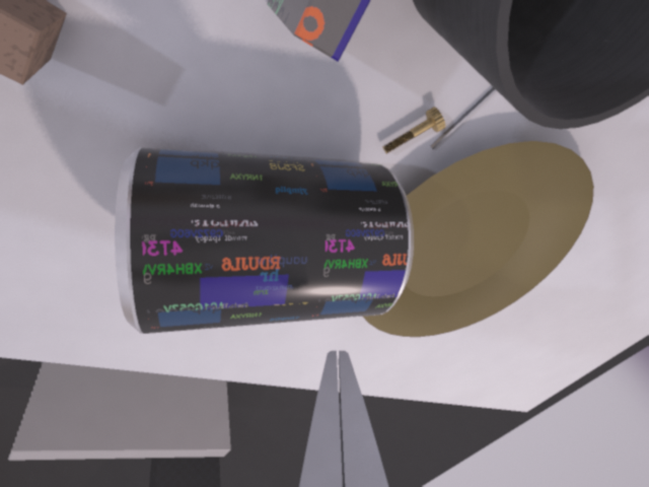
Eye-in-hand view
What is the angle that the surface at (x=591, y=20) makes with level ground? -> roughly 81 degrees
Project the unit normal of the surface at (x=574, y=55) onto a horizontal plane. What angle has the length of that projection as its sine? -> roughly 81 degrees
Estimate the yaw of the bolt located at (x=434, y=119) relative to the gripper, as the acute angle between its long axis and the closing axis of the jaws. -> roughly 27 degrees
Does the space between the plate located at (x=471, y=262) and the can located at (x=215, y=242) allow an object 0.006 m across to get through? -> yes
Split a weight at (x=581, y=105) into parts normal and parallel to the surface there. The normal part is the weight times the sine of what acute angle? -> roughly 9 degrees
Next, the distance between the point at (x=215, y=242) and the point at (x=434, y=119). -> roughly 0.122 m
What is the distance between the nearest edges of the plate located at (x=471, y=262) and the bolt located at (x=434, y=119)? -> roughly 0.019 m
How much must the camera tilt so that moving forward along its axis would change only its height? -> roughly 43 degrees
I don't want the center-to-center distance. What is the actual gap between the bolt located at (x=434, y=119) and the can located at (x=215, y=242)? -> roughly 0.012 m
